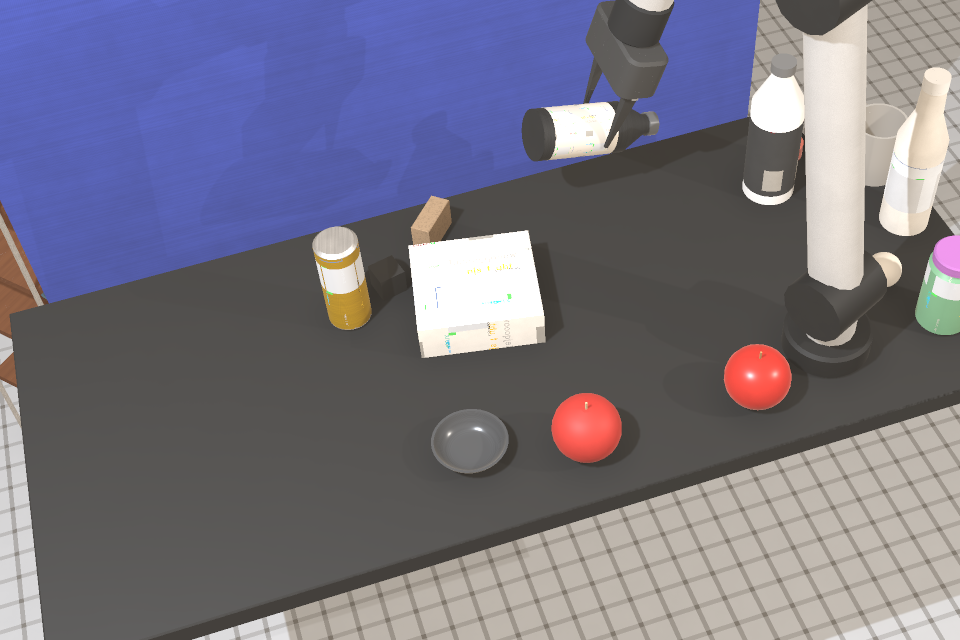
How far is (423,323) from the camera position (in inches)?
62.32

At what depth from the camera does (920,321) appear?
5.208 feet

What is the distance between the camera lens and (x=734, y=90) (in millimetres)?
2218

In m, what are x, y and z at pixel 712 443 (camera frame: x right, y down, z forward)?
(0.260, 0.138, 1.508)

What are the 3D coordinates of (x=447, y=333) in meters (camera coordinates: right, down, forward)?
(-0.038, 0.016, 1.586)

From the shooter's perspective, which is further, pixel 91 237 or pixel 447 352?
pixel 91 237

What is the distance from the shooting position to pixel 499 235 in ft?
5.470

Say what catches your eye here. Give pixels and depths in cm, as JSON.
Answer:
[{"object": "box", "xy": [432, 221], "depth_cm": 170.4}, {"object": "bottle", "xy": [917, 159], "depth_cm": 159.5}]

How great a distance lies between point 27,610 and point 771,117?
161.2 centimetres

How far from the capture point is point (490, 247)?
1655 mm

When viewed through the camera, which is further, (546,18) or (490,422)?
(546,18)

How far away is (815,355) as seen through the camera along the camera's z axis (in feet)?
5.037

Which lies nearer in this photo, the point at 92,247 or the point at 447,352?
the point at 447,352

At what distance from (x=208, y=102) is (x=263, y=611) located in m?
0.804

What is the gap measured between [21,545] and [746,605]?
1.335 m

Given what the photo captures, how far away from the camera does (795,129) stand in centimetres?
165.1

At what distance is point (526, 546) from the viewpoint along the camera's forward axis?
2452mm

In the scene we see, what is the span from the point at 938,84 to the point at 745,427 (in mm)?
445
